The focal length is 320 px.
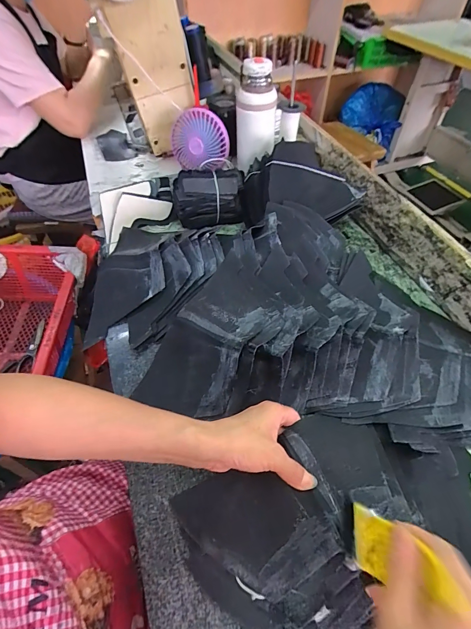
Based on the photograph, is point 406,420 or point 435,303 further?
point 435,303

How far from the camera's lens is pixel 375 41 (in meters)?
1.338

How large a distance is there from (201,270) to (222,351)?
0.156m

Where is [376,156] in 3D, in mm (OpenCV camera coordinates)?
(570, -638, 1273)

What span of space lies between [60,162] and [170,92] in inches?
15.70

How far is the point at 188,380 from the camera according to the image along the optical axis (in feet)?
1.314

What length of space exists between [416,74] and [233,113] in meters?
1.316

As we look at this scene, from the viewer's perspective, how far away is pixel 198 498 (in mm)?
336

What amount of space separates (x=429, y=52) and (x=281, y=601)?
6.342 ft

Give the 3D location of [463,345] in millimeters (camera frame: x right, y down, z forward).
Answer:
(322, 44, 445)

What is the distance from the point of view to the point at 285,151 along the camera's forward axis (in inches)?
22.44

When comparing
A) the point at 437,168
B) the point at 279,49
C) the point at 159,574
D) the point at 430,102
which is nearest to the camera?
the point at 159,574

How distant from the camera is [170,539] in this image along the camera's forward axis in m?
0.318

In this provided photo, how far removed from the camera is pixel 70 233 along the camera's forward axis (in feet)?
3.486

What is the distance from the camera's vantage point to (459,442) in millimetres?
383

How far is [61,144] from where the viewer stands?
0.809 metres

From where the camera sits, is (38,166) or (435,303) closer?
(435,303)

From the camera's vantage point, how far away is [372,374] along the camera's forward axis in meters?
0.399

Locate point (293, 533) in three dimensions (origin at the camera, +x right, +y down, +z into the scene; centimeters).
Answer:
(5.5, 20.8, 29.9)

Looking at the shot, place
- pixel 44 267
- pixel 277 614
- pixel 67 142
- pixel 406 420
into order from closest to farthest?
pixel 277 614
pixel 406 420
pixel 44 267
pixel 67 142

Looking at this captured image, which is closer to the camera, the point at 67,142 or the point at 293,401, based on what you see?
the point at 293,401

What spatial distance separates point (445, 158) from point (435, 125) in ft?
0.713

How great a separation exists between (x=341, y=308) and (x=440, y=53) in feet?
5.285
